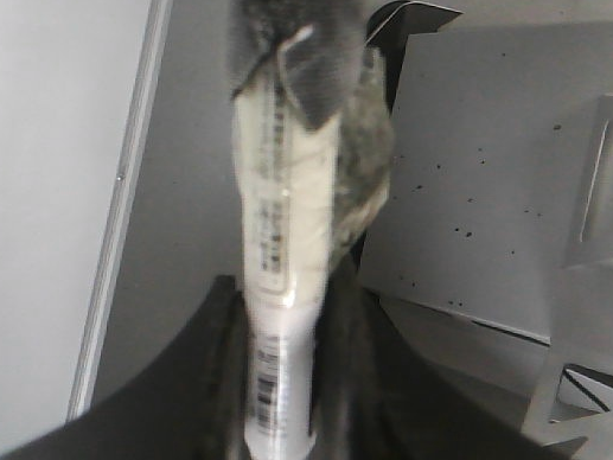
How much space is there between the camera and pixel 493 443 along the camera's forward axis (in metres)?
0.068

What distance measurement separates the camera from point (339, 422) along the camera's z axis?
9.5 centimetres

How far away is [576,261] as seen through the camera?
0.522 metres

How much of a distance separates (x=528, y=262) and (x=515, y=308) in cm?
4.7

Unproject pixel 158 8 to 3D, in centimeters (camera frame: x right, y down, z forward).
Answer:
(-8.6, -12.9, 32.9)

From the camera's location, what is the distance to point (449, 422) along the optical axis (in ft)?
0.239

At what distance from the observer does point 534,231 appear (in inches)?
22.58

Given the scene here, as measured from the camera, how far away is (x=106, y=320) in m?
0.360

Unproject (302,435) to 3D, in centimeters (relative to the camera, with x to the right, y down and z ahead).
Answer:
(-0.1, 3.9, 11.5)

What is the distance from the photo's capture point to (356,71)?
86mm

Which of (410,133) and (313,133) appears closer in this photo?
(313,133)

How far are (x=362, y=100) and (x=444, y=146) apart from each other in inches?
26.01

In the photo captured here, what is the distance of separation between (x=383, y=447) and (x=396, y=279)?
72.2cm

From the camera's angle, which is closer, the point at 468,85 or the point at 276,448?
the point at 276,448

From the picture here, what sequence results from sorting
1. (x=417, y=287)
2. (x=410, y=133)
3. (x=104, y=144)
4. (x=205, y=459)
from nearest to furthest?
(x=205, y=459) < (x=104, y=144) < (x=417, y=287) < (x=410, y=133)

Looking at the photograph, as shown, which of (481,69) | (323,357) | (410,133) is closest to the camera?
(323,357)

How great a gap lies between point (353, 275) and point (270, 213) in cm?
2.7

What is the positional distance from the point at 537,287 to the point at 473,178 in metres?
0.156

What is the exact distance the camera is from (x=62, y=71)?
0.285 meters

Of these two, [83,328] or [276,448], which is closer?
[276,448]

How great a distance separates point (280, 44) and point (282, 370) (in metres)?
0.059

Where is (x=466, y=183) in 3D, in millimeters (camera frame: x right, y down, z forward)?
(184, -54, 675)

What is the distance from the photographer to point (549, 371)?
1.624 ft
